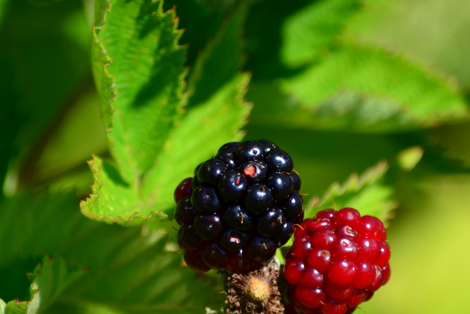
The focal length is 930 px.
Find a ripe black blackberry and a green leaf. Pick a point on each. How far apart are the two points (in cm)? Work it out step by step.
Ripe black blackberry: at (238, 207), depth ~ 12.9 cm
Green leaf: at (88, 250), depth ~ 14.2 cm
Gap across the image ~ 2.4 cm
Depth gap = 14.2 - 12.9 = 1.3 cm
Straight-line distance = sqrt(gap across the image**2 + depth gap**2) = sqrt(2.4**2 + 1.3**2) = 2.7 cm
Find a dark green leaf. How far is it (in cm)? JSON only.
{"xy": [153, 93], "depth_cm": 14.0}
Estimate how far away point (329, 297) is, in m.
0.128
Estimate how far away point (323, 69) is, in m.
0.177
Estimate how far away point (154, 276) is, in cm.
13.8
